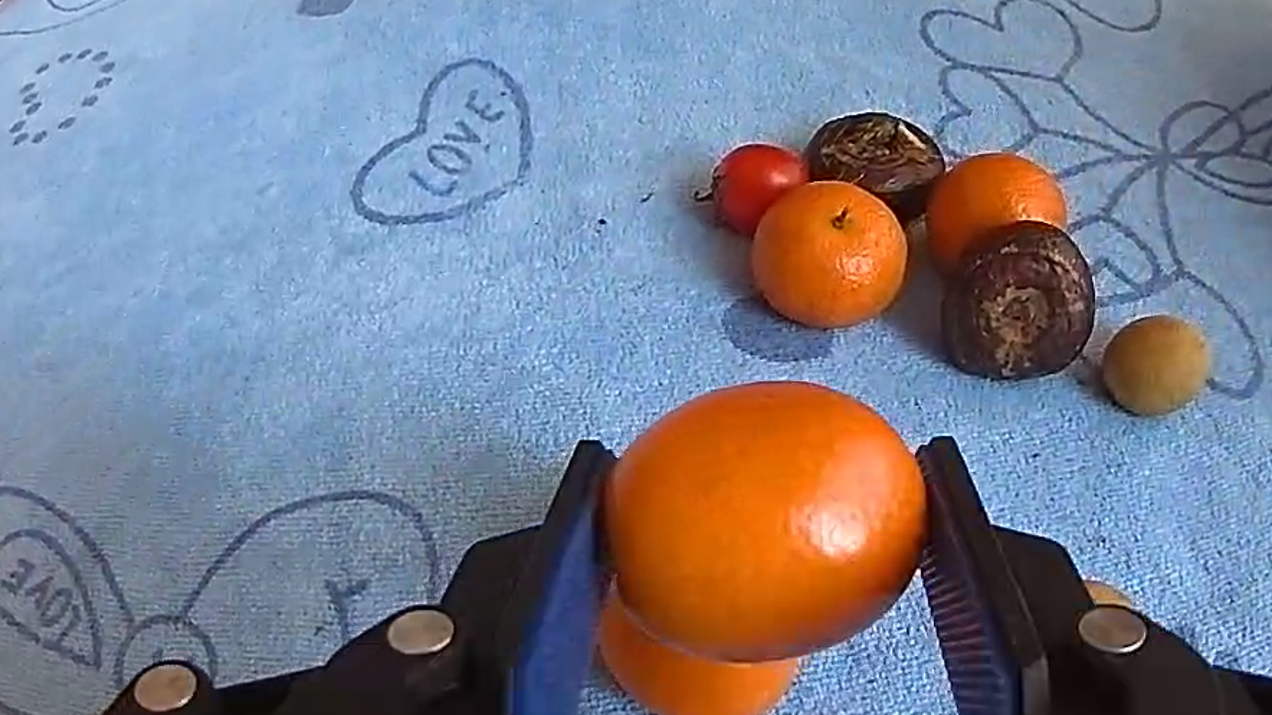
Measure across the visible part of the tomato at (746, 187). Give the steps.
Physical span ≈ 2.8 cm
Endpoints: (717, 218), (785, 148)
Apparent span = √((785 − 717)² + (218 − 148)²) = 98 px
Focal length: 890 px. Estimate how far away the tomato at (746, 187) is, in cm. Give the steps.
Depth = focal length × physical span / apparent span = 890 × 2.8 / 98 = 25.4 cm
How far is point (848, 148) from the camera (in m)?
0.26
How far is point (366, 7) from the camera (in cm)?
33.6
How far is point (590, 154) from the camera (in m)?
0.28
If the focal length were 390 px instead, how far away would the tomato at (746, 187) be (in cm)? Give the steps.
Depth = focal length × physical span / apparent span = 390 × 2.8 / 98 = 11.1 cm
